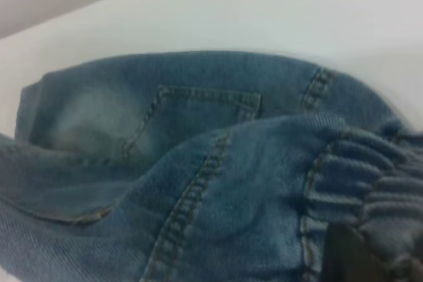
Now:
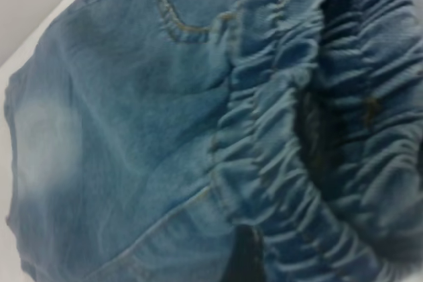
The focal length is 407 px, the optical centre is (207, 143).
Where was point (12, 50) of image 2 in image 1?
[27, 29]
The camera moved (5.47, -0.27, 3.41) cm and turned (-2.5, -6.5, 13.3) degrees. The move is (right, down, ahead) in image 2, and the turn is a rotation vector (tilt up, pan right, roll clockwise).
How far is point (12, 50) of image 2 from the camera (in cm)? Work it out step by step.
Match in image 1: (27, 29)
Lens distortion: small
With the camera's turn undone = (27, 29) rotated by (2.5, 6.5, -13.3) degrees = (56, 53)
Parallax in x = 56 − 12 = 44 px
Pixels from centre = 56 − 207 = -151 px
Depth = (focal length × move right − pixels from centre × move ahead) ÷ parallax = (407 × 5.47 − (-151) × 3.41) ÷ 44 = (2226.29 − (-514.91)) ÷ 44 = 2741.2 ÷ 44 = 62.3 cm
